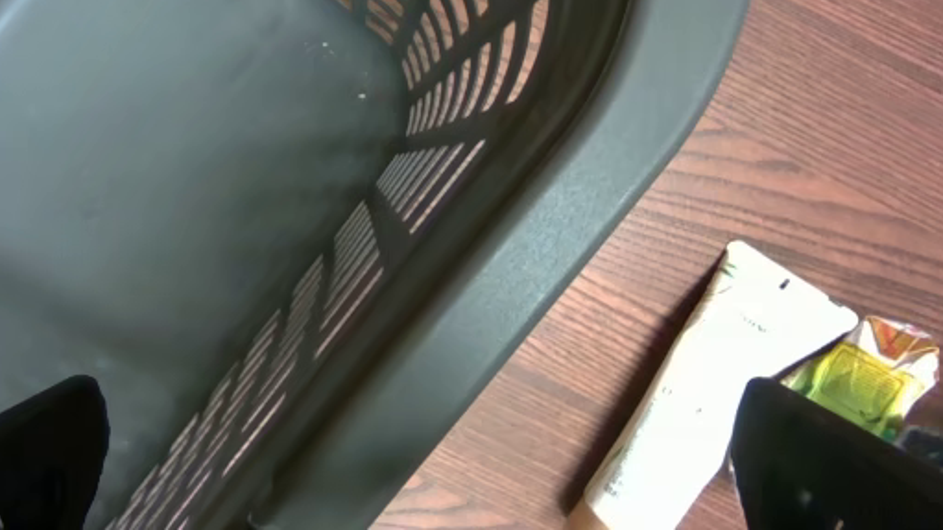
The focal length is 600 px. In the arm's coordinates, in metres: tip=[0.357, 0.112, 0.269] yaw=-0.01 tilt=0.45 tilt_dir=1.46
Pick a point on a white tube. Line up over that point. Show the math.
White tube: pixel (704, 383)
Spot straight below the gripper: (405, 411)
Offset right in the picture ≈ 0.193 m
Offset up in the picture ≈ -0.077 m, after correcting for the viewing angle (in raw pixels, the point is above the landing spot)
Picture right, in the arm's axes = (cos(yaw), sin(yaw)) = (cos(-0.01), sin(-0.01)) = (1.000, -0.010)
Picture up, in the arm's axes = (-sin(yaw), cos(yaw)) = (0.010, 1.000)
Move = offset right · picture right + offset up · picture up = 0.193 · (1.000, -0.010) + (-0.077) · (0.010, 1.000) = (0.192, -0.079) m
Target = tip + move = (0.357, 0.112) + (0.192, -0.079) = (0.549, 0.033) m
Length of the move = √(0.192² + (-0.079)²) = 0.208 m
Lined up already (within 0.02 m)? 0.208 ≥ 0.02, so no
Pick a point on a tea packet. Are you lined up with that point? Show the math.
Tea packet: pixel (877, 383)
Spot straight below the gripper: (405, 411)
Offset right in the picture ≈ 0.295 m
Offset up in the picture ≈ -0.076 m, after correcting for the viewing angle (in raw pixels, the point is above the landing spot)
Picture right, in the arm's axes = (cos(yaw), sin(yaw)) = (cos(-0.01), sin(-0.01)) = (1.000, -0.010)
Picture up, in the arm's axes = (-sin(yaw), cos(yaw)) = (0.010, 1.000)
Move = offset right · picture right + offset up · picture up = 0.295 · (1.000, -0.010) + (-0.076) · (0.010, 1.000) = (0.294, -0.079) m
Target = tip + move = (0.357, 0.112) + (0.294, -0.079) = (0.651, 0.033) m
Length of the move = √(0.294² + (-0.079)²) = 0.304 m
Lined up (within 0.02 m)? 0.304 ≥ 0.02, so no
